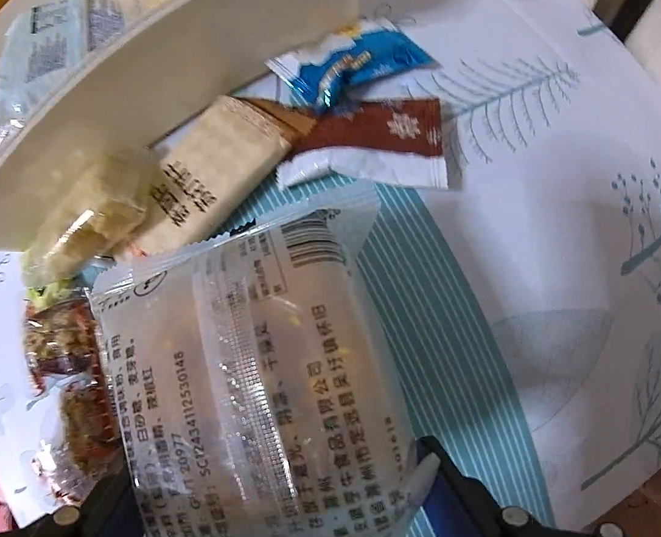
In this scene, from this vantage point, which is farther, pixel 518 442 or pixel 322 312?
pixel 518 442

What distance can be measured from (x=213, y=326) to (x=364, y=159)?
0.379 ft

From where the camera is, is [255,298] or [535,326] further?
[535,326]

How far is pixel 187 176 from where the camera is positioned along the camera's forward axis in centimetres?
18.3

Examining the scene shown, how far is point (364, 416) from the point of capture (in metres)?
0.08

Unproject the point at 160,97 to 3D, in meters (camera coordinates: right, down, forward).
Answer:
(-0.086, -0.096, 0.171)

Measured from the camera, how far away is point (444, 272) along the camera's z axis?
0.17 metres

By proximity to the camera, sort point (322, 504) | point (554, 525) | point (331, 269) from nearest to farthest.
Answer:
point (322, 504)
point (331, 269)
point (554, 525)

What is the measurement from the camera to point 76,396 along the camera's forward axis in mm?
158

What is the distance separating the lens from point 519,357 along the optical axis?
16.2cm

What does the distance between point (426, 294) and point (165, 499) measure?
13.9 cm

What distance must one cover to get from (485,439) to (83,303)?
22.6cm

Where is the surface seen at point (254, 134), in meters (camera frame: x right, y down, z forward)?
(-0.037, -0.070, 0.181)

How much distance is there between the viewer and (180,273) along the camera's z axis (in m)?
0.10

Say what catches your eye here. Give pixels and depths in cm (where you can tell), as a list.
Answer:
- teal striped mat (465, 359): 16.6 cm
- maroon packet (386, 140): 17.1 cm
- beige packet (216, 177): 18.1 cm
- white shelf box (143, 86): 15.5 cm
- blue packet (356, 67): 17.9 cm
- large clear snack packet (252, 384)

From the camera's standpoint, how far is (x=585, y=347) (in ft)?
0.51

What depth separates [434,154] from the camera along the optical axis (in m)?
0.17

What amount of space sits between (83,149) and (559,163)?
0.843 ft
